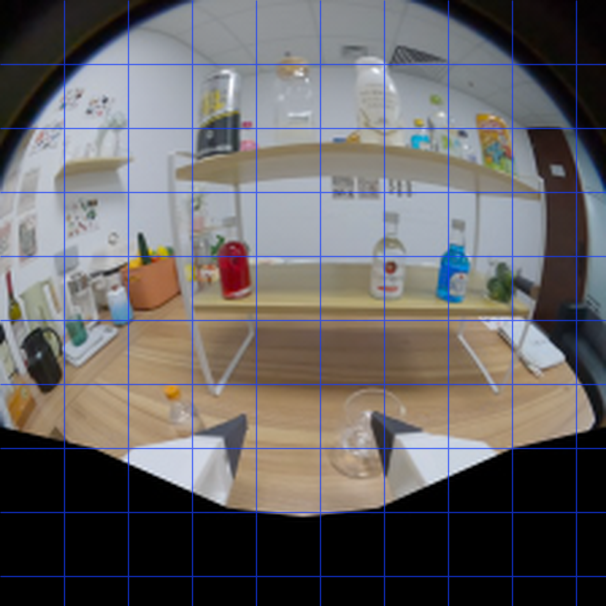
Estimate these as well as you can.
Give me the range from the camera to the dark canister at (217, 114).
18.8cm
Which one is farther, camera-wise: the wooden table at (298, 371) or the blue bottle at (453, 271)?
the wooden table
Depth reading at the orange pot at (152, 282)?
63.6cm
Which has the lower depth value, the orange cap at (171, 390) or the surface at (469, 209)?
the orange cap at (171, 390)
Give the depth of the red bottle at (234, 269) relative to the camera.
26.8cm
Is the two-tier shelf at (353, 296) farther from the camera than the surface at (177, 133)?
no
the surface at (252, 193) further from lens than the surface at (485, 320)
yes
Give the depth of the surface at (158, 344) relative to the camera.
47.9cm
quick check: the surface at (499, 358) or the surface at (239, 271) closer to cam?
the surface at (239, 271)
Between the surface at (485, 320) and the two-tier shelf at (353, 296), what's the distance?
51.2cm
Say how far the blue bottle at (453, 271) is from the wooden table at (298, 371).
28.9cm
